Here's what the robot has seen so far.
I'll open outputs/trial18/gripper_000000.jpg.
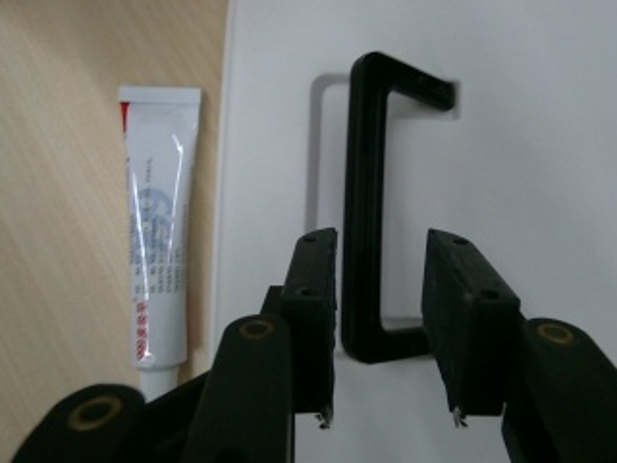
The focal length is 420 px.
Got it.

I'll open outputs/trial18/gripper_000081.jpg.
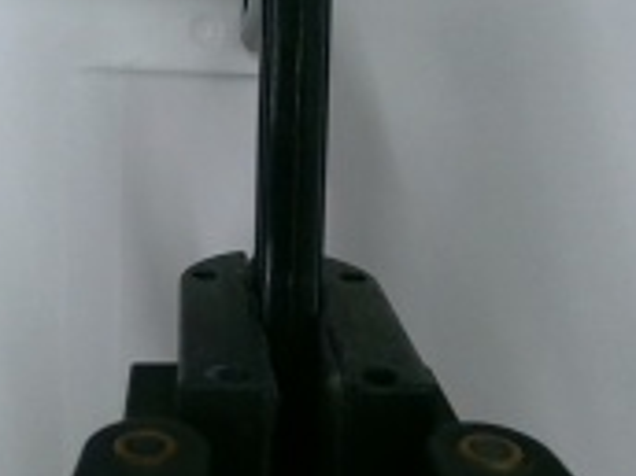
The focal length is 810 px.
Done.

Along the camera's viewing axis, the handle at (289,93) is 8.1 centimetres out.
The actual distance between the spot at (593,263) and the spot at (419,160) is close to 3.5 centimetres.
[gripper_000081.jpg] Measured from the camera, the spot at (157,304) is 11.9 centimetres away.
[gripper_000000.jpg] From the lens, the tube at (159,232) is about 17.3 centimetres away.
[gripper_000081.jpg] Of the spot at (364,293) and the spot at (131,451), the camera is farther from the spot at (364,293).
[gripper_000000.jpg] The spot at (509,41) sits 16.4 centimetres from the camera.
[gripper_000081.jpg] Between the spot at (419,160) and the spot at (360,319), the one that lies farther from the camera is the spot at (419,160).
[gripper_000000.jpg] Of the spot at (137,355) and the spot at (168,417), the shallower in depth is the spot at (168,417).
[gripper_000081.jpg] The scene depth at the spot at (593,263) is 13.5 centimetres.
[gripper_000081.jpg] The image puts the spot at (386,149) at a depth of 11.8 centimetres.
